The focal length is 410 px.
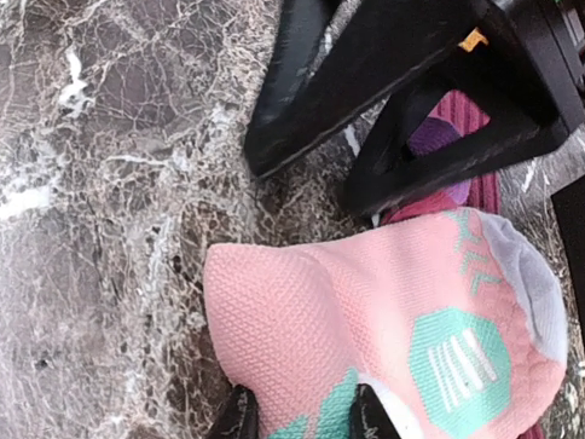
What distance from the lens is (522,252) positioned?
143 millimetres

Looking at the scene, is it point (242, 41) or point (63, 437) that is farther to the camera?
point (242, 41)

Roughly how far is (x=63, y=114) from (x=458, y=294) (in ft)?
0.487

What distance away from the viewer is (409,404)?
0.109 metres

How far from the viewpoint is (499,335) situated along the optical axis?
135mm

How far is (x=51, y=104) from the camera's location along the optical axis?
0.118 m

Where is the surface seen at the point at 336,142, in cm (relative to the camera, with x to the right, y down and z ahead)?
(1.8, -3.2, 16.6)

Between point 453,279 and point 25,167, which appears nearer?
point 25,167

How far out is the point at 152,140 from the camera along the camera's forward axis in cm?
13.0

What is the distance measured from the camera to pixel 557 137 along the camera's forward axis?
4.21 inches

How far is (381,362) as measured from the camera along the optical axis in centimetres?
11.2

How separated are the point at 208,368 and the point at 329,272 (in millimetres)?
44

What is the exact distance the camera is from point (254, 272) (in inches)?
3.75

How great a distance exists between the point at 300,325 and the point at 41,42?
0.133 metres

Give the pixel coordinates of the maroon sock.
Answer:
[458, 125]

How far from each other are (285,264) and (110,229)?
5.3cm

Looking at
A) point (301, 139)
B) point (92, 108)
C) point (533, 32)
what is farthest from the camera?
point (92, 108)

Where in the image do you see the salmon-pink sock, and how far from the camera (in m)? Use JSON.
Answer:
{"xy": [386, 315], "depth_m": 0.122}

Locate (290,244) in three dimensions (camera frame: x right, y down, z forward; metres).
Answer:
(-0.001, 0.008, 0.137)
